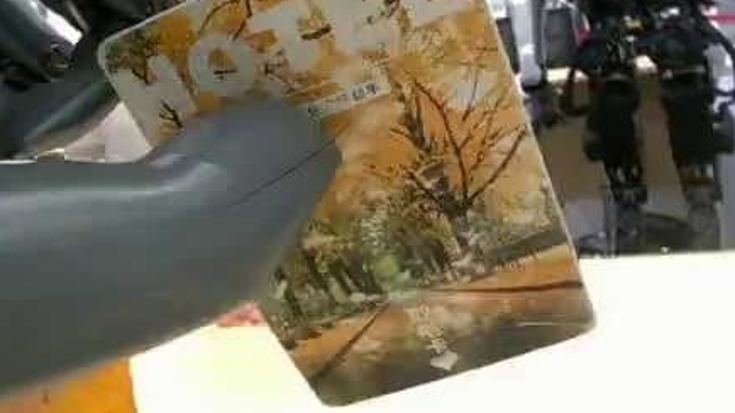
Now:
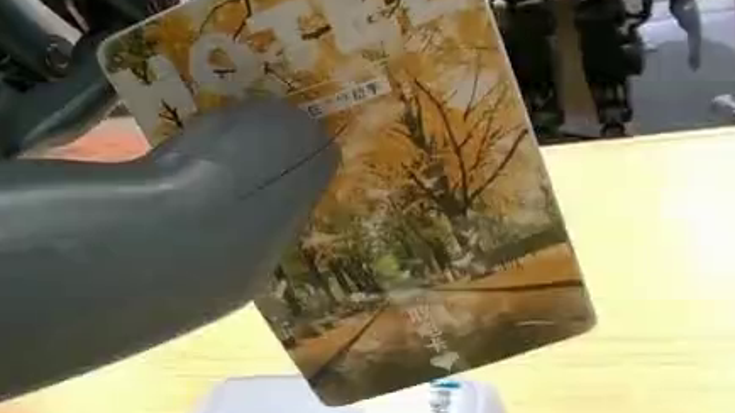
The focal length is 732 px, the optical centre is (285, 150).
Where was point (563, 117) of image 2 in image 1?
[646, 194]
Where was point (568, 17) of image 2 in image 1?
[654, 93]
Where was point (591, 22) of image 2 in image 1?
[680, 100]
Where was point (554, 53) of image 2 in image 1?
[639, 130]
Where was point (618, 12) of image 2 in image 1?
[709, 90]
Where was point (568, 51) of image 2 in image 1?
[653, 128]
